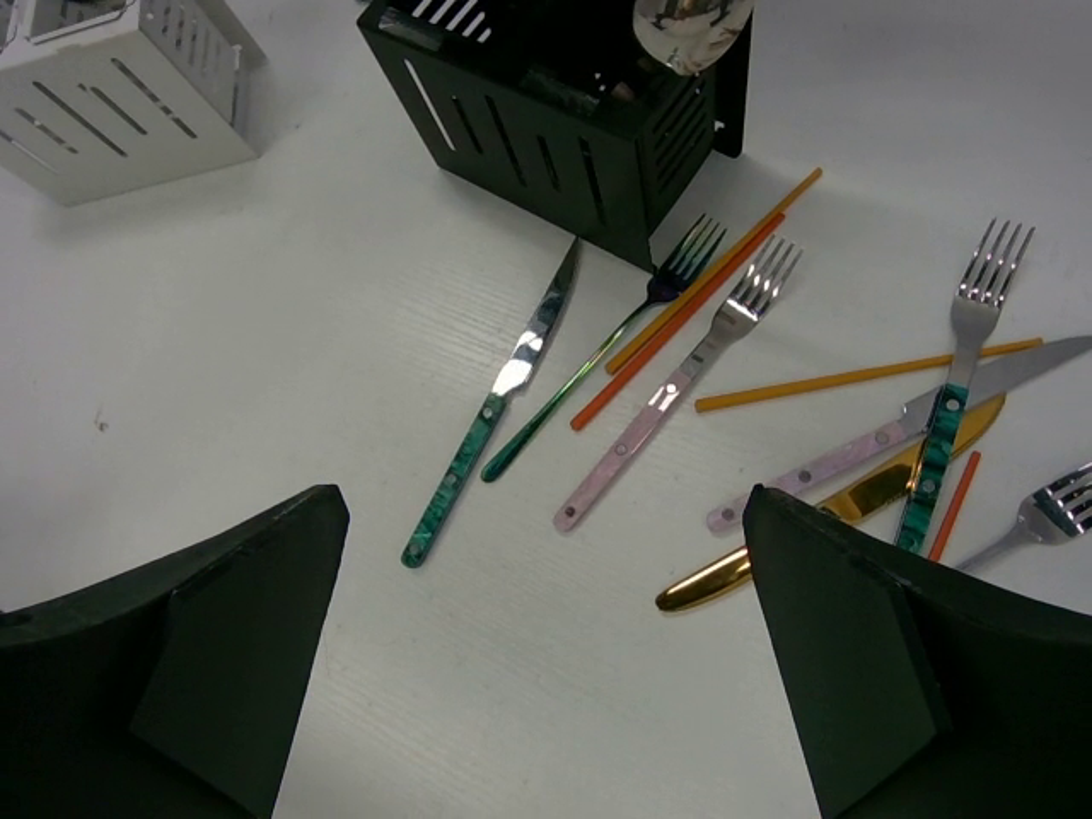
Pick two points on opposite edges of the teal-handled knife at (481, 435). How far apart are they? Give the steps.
Actual size ≈ 21.1 cm
Edge pixels: (408, 565), (576, 268)
Size in the image = sqrt((576 - 408)^2 + (565 - 268)^2) = 341 px
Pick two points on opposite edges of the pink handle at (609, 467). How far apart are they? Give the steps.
Actual size ≈ 11.5 cm
Edge pixels: (558, 529), (685, 375)
Size in the image = sqrt((685 - 558)^2 + (529 - 375)^2) = 200 px
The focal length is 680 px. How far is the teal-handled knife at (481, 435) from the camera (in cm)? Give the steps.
Depth = focal length * actual size / size in the image = 680 * 21.1 / 341 = 42.1 cm
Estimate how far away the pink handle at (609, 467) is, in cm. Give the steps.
Depth = focal length * actual size / size in the image = 680 * 11.5 / 200 = 39.1 cm
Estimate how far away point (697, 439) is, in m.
0.38
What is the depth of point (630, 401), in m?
0.40
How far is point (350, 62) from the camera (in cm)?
54.7
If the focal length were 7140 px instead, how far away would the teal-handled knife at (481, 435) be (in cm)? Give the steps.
Depth = focal length * actual size / size in the image = 7140 * 21.1 / 341 = 441.8 cm
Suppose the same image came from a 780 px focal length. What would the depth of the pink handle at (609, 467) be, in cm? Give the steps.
Depth = focal length * actual size / size in the image = 780 * 11.5 / 200 = 44.9 cm
